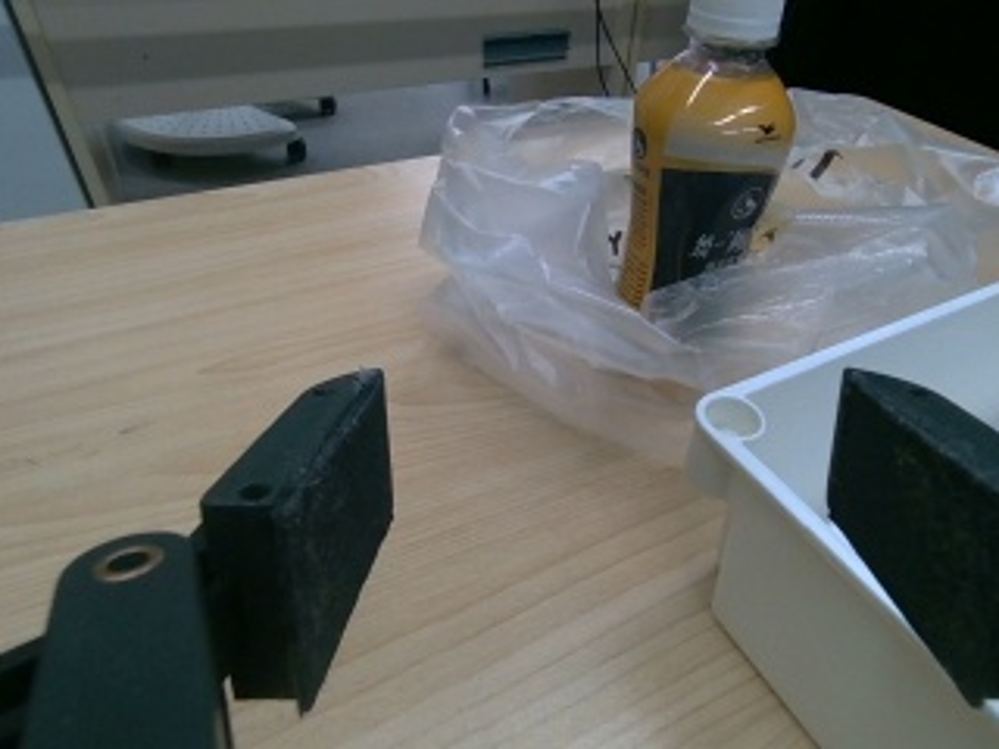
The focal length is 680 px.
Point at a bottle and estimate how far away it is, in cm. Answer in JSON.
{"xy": [713, 107], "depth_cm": 22.4}
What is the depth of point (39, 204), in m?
1.196
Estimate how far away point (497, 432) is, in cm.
28.7
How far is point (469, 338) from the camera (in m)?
0.280
